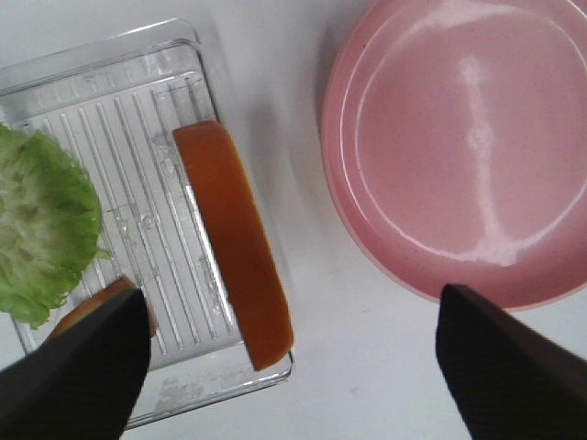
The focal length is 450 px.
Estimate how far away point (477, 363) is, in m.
0.100
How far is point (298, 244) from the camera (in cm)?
28.9
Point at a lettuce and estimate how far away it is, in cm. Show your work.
Location: (49, 203)
Edge pixels: (50, 137), (50, 309)
Span in pixels = 309 - 137 = 172 px
Real span ≈ 10.0 cm
Distance = focal length · real span / span in pixels = 450 · 10.0 / 172 = 26.2 cm
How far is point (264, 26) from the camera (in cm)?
27.4
